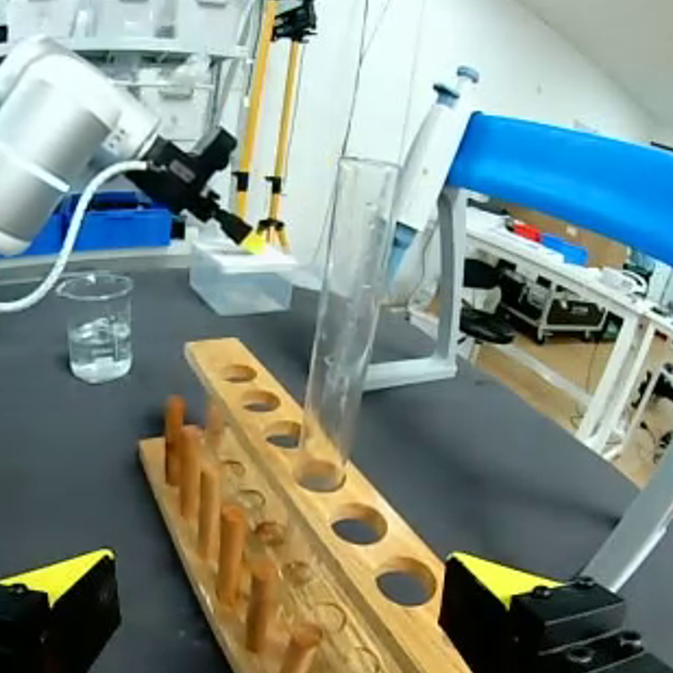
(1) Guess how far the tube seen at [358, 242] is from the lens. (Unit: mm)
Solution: Roughly 141mm from the viewpoint.
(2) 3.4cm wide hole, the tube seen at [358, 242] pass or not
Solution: yep
